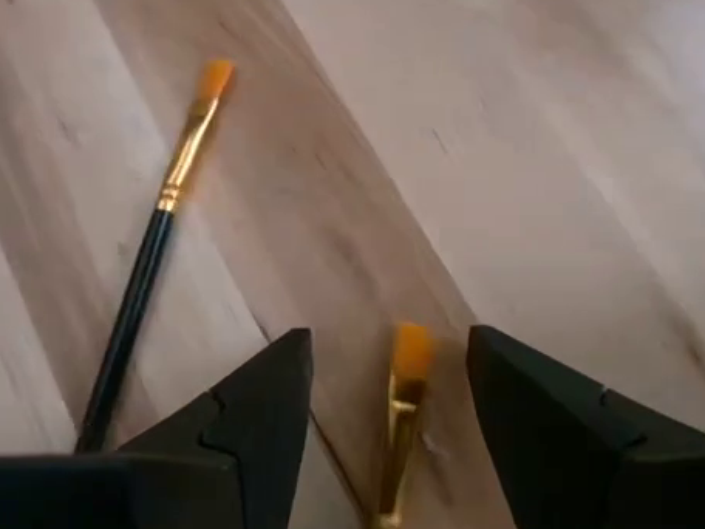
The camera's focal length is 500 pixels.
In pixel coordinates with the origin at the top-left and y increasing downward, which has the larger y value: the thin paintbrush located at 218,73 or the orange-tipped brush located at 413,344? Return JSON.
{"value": "the orange-tipped brush"}
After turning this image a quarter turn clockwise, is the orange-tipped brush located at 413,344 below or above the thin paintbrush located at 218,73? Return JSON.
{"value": "below"}
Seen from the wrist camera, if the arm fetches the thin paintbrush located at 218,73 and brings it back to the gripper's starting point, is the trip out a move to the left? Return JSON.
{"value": "yes"}
